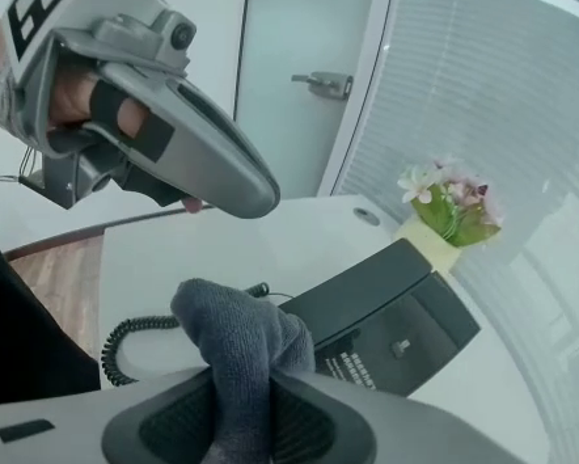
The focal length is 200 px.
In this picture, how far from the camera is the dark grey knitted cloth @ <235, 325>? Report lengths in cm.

8.1 centimeters

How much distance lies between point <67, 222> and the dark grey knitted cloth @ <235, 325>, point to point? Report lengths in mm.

1753 millimeters

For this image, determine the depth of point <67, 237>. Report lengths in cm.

91.4 centimeters

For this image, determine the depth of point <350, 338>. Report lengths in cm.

14.9 centimeters

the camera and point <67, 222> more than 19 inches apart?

Yep

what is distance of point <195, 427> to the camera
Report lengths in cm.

5.0 centimeters

